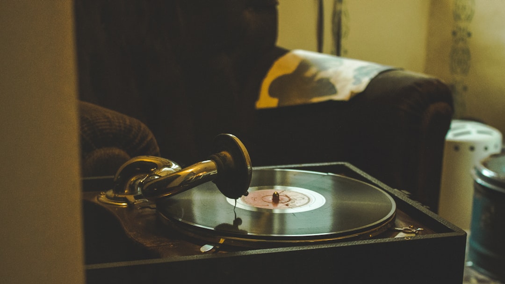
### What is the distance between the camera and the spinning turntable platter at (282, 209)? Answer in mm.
~800 millimeters

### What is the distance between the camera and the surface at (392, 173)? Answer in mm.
~1144 millimeters

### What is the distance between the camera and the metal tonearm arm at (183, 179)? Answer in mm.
~758 millimeters

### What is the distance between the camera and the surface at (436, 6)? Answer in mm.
~965 millimeters

